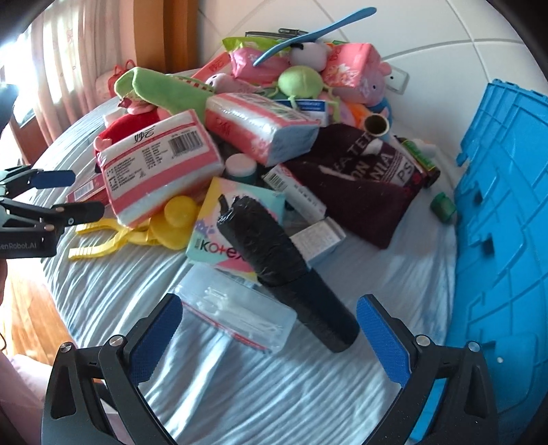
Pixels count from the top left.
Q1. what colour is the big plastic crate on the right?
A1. bright blue

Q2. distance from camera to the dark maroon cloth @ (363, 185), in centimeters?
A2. About 21.9 cm.

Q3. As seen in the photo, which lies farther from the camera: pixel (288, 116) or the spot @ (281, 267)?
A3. Pixel (288, 116).

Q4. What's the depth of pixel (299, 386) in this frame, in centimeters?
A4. About 15.2 cm.

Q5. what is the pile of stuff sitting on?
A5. a surface covered in shiny, wrinkled silvery fabric

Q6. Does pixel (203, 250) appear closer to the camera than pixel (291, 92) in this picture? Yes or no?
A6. Yes.

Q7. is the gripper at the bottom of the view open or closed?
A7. it's open, with a wide gap between its two fingers.

